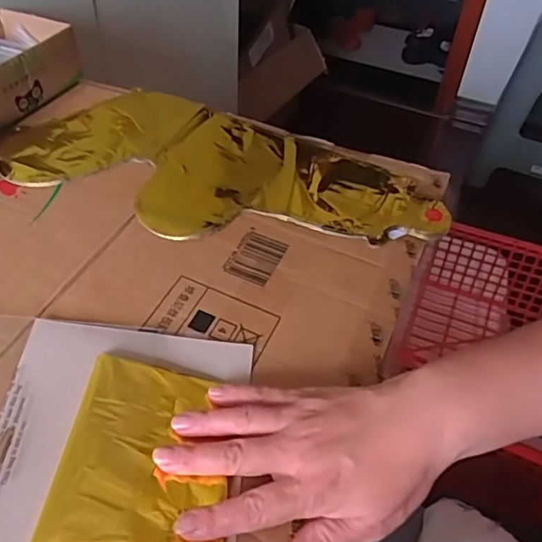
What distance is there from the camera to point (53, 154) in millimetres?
562

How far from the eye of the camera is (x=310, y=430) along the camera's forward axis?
1.116ft

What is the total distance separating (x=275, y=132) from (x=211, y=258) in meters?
0.210

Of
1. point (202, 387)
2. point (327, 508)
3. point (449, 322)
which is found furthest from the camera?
point (449, 322)

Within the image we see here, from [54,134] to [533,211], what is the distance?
1803 mm

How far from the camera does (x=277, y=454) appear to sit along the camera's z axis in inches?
13.26

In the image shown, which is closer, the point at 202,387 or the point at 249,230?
the point at 202,387

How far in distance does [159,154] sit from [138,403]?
0.287 metres

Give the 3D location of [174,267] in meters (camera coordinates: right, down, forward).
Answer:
(-0.083, -0.004, 0.465)

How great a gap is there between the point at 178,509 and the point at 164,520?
10 millimetres

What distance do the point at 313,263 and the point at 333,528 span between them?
22.1 cm

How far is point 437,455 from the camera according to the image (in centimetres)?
33.4

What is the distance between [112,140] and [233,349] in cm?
29.0

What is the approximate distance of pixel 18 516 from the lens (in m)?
0.321

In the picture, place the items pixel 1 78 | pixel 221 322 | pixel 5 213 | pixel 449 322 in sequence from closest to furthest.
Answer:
pixel 221 322 < pixel 5 213 < pixel 1 78 < pixel 449 322

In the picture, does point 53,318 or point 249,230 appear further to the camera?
point 249,230

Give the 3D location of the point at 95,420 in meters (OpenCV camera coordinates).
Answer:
(-0.114, 0.096, 0.357)

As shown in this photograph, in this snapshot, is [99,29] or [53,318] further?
[99,29]

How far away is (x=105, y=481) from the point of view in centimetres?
33.5

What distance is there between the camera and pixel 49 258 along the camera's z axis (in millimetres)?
463

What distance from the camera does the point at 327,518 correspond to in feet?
1.073

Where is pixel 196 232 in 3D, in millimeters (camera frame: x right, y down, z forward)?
(-68, -35, 490)

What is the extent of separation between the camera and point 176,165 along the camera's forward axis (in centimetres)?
54.7
